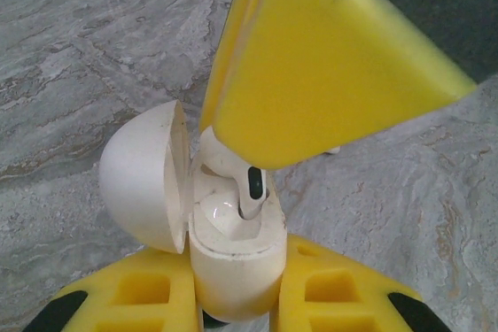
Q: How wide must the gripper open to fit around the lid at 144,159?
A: Approximately 1.8 cm
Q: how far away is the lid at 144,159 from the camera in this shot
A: Approximately 6.8 cm
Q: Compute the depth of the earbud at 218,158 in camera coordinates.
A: Approximately 7.4 cm
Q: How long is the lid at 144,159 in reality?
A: Approximately 2.8 cm
